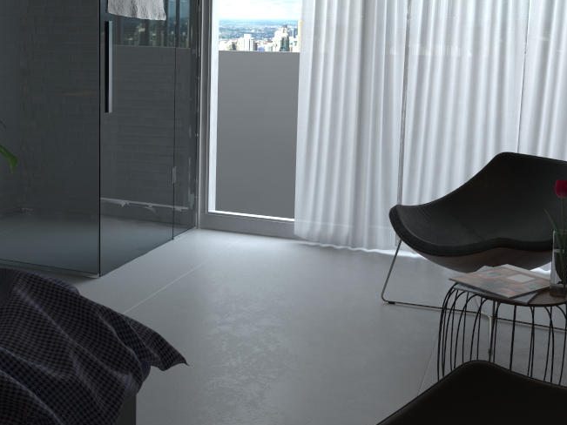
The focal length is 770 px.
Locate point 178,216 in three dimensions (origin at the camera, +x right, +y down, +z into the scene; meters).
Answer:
(-0.64, 0.02, 4.64)

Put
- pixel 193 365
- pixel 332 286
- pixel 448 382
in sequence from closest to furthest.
pixel 448 382, pixel 193 365, pixel 332 286

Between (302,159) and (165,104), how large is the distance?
879mm

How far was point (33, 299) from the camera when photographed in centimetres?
166

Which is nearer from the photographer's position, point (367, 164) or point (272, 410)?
point (272, 410)

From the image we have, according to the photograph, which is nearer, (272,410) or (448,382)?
(448,382)

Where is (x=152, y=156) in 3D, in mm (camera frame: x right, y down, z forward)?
(-726, -312, 4232)

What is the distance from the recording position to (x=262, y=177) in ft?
15.7

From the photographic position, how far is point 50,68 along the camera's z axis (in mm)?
3680

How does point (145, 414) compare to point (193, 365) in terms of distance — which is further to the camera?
point (193, 365)

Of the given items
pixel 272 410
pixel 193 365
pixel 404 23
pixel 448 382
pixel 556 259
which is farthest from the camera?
pixel 404 23

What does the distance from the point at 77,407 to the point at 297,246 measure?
3100 millimetres

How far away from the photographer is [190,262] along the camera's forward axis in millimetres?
4160

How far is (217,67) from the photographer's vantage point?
187 inches

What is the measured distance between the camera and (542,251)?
10.1 ft

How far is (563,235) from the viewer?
2.37 metres

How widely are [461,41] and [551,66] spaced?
1.55ft

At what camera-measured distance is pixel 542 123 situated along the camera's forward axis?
4.14 meters

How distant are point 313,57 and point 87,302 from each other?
296cm

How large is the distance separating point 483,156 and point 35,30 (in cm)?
244

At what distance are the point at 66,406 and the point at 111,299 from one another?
206 centimetres

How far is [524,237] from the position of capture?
139 inches

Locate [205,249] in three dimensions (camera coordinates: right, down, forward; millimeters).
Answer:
(-451, 212, 4429)
